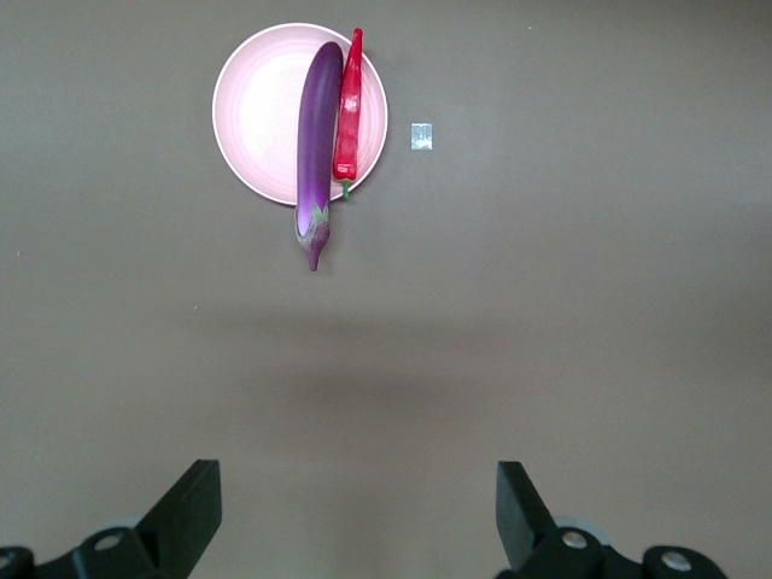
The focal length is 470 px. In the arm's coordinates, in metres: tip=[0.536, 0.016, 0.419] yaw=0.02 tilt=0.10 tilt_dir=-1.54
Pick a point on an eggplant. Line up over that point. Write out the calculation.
Eggplant: at (320, 97)
Spot straight below the gripper: (381, 280)
Gap right in the image ≈ -0.060 m
Gap up in the image ≈ 0.205 m
Image right, in the arm's axes = (cos(yaw), sin(yaw)) = (cos(0.02), sin(0.02)) = (1.000, 0.020)
Image up, in the arm's axes = (-sin(yaw), cos(yaw)) = (-0.020, 1.000)
Move = gap right · image right + gap up · image up = -0.060 · (1.000, 0.020) + 0.205 · (-0.020, 1.000) = (-0.064, 0.204) m
Target = tip + move = (0.536, 0.016) + (-0.064, 0.204) = (0.472, 0.220) m
Length of the move = √((-0.064)² + 0.204²) = 0.214 m
Lined up before moving (within 0.02 m)? 0.214 ≥ 0.02, so no
